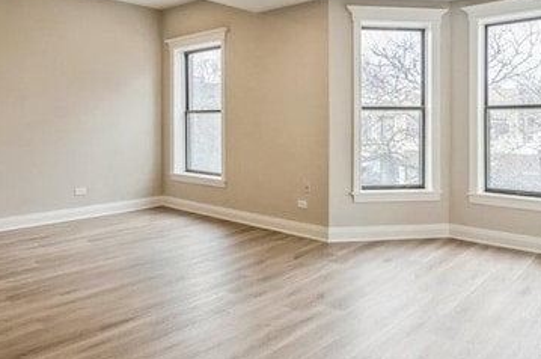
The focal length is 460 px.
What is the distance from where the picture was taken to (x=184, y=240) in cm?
530

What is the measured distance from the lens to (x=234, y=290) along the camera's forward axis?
148 inches

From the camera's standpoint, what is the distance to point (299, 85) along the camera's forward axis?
5329 mm

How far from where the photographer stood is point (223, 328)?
3.09 meters

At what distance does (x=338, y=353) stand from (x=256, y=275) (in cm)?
148

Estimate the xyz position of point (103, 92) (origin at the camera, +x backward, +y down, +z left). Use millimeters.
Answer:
(-6555, -1225, 2305)

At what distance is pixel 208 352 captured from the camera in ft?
9.13

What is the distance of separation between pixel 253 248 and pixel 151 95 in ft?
11.1

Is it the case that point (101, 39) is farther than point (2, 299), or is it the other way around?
point (101, 39)

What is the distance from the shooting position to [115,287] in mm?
3880

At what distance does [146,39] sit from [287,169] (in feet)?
10.4

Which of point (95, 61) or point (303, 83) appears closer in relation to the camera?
point (303, 83)

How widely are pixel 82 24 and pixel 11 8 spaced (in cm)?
84

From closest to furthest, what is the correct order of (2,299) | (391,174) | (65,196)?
1. (2,299)
2. (391,174)
3. (65,196)

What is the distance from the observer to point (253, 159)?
5.96 meters

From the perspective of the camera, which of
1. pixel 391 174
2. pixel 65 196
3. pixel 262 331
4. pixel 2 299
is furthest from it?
pixel 65 196

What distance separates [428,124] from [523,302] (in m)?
2.29

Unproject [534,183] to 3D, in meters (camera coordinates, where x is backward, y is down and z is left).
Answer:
(-4.58, 0.04, -2.71)

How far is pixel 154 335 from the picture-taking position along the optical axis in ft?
9.89

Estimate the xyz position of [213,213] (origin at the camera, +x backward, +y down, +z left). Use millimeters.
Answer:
(-6598, 447, 774)

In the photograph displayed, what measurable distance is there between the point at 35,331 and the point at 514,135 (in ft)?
14.8

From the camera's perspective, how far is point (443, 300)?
133 inches

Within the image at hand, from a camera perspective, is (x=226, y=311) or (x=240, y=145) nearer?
(x=226, y=311)
